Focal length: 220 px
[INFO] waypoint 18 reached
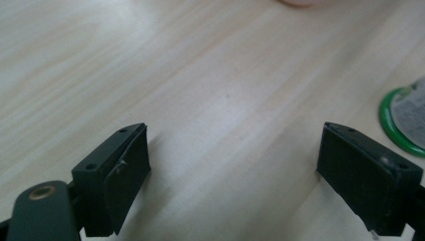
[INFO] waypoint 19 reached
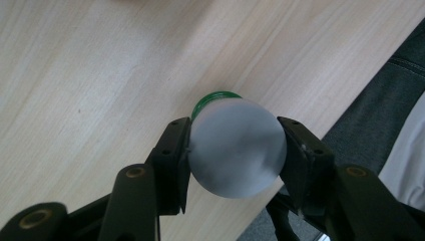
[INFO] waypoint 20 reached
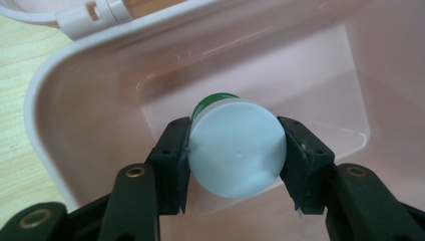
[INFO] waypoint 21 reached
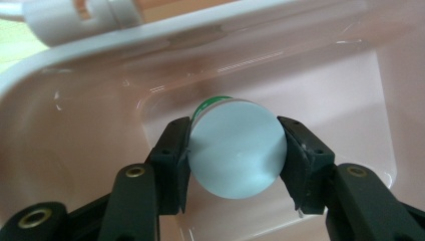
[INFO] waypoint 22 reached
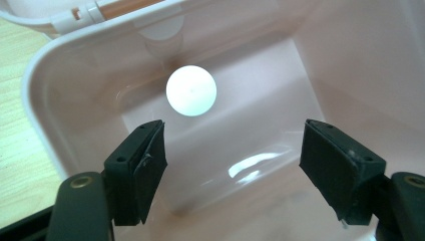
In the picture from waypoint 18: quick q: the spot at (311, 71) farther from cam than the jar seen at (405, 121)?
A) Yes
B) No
A

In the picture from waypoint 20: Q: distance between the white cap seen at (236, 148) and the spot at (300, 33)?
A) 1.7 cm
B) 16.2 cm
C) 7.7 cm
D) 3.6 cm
B

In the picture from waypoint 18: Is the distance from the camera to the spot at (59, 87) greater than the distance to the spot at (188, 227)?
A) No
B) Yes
B

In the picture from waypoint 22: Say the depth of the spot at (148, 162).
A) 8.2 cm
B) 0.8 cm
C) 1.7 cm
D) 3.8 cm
A

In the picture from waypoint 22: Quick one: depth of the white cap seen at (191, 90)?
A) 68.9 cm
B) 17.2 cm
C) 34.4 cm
B

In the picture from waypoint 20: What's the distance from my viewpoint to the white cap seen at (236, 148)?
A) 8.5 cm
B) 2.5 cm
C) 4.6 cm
A

